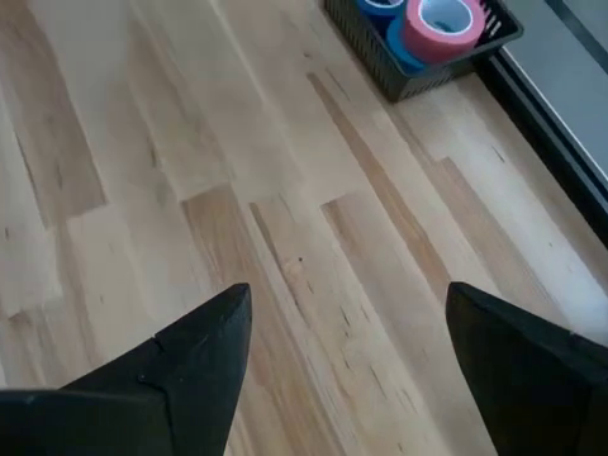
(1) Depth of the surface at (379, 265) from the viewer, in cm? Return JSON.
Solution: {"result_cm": 28.8}
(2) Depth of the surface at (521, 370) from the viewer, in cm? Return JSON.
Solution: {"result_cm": 7.3}
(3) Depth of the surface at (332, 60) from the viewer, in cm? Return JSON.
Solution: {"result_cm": 35.0}
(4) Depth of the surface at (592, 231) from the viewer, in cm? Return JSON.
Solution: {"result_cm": 30.8}
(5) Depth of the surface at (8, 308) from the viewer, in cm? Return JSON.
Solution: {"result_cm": 26.3}
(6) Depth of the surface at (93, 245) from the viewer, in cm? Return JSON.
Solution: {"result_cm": 28.0}
